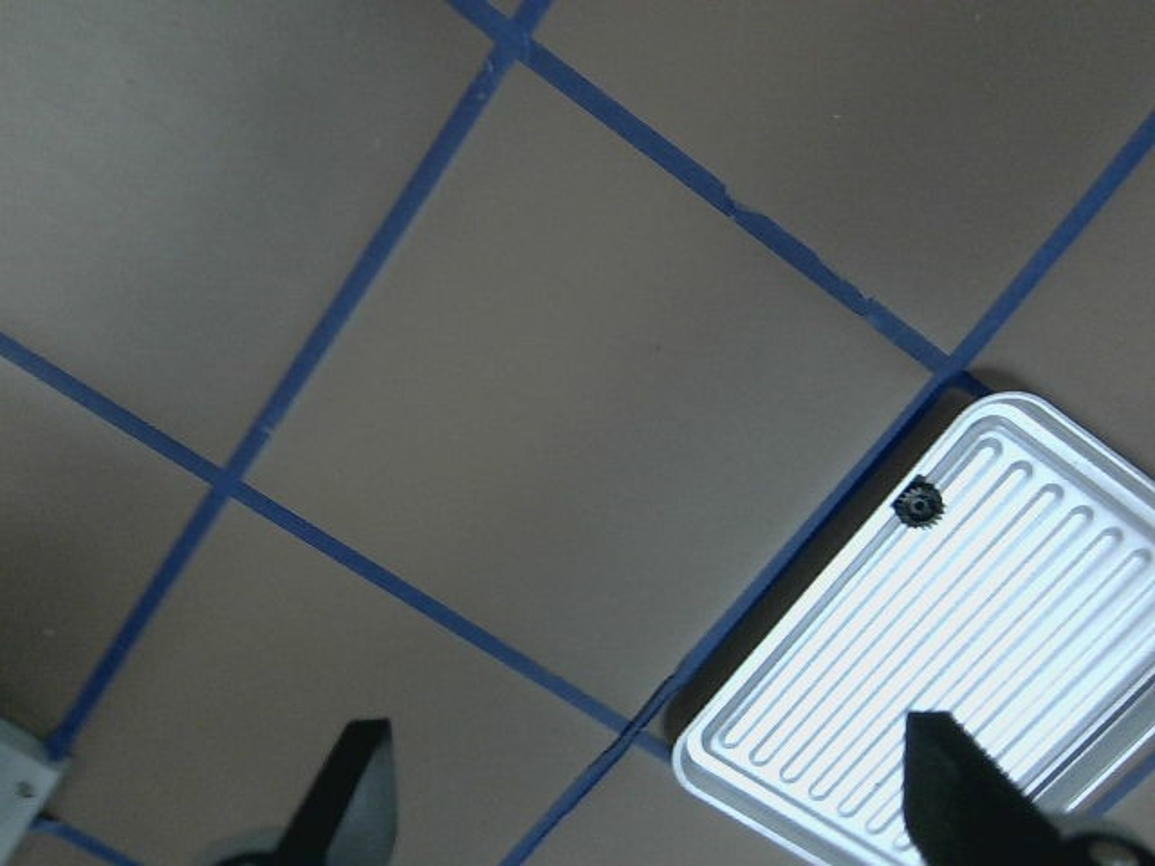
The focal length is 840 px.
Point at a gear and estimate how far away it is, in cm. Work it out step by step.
Position in the image: (921, 506)
Endpoints: (903, 522), (936, 489)
Apparent size = sqrt((936 - 903)^2 + (522 - 489)^2) = 47 px
Physical size: about 2.1 cm
Depth = focal length * physical size / apparent size = 840 * 2.1 / 47 = 37.5 cm
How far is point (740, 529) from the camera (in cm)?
40.5
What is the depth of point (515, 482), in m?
0.400
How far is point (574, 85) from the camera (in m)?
0.347
